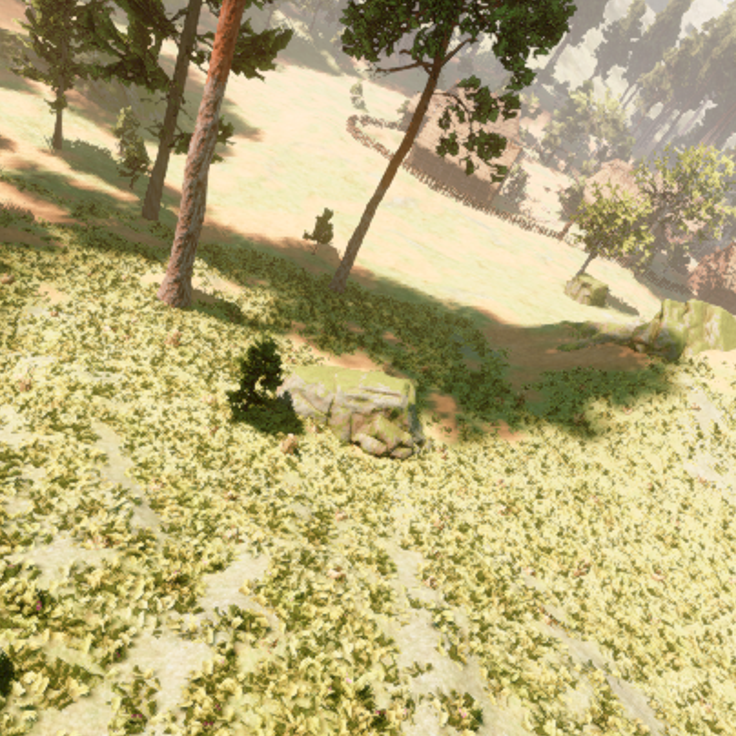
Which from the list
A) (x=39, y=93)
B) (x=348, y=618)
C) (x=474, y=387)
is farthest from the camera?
(x=39, y=93)

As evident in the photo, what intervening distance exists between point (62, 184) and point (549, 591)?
34913 mm

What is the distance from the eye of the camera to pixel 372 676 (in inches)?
490

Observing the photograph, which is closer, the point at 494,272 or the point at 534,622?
the point at 534,622

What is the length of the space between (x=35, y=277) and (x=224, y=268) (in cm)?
1089

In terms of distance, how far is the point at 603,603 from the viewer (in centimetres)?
1887

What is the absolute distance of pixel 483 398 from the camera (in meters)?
28.9

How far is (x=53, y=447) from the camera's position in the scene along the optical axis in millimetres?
16221

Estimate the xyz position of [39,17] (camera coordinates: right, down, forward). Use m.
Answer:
(-19.42, -20.76, 34.28)

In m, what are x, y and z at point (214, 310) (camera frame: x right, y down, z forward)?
(-7.79, -2.95, 29.58)

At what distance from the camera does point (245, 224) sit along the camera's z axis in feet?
140

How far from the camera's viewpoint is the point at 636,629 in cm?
1828

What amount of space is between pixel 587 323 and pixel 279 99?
2111 inches

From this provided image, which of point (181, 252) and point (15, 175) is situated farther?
point (15, 175)

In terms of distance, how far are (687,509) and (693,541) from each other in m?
1.63

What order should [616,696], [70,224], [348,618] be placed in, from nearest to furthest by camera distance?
[348,618], [616,696], [70,224]

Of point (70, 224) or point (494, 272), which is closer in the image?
point (70, 224)

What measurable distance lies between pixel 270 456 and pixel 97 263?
16.5m

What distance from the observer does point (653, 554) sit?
21777mm

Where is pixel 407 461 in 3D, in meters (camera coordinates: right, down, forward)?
(1.58, 3.73, 23.45)

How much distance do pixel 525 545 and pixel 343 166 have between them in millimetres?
49889

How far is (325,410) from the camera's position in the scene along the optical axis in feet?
75.7

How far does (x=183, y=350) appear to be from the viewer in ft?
79.9
